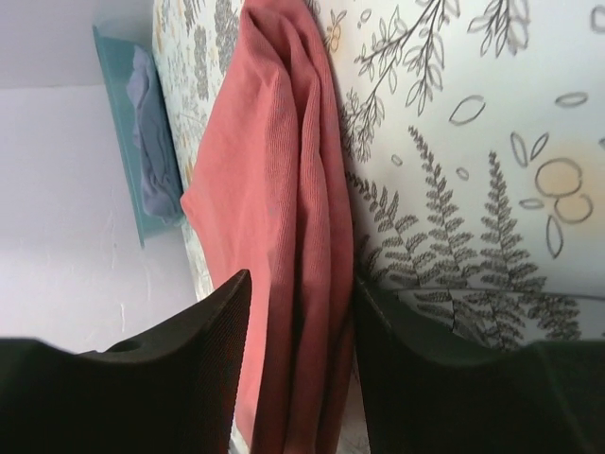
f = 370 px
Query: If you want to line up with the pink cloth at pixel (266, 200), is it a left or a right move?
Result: Left, that's it.
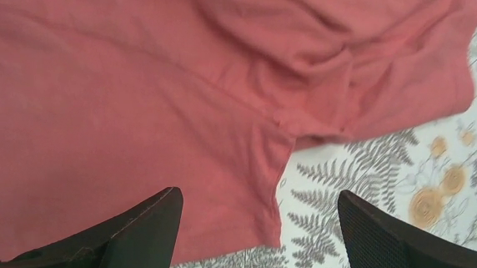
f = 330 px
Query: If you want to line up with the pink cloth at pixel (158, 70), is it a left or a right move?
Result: Left, that's it.
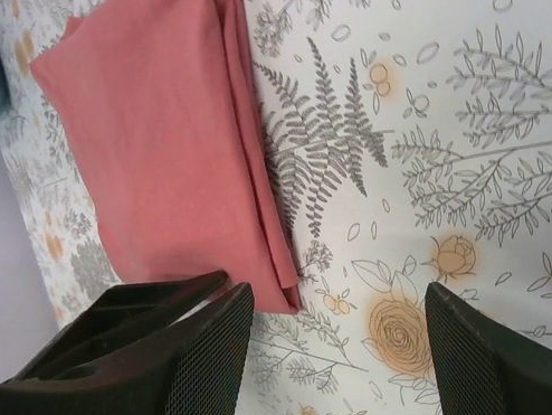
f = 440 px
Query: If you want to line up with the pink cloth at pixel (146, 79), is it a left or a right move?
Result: Left, that's it.
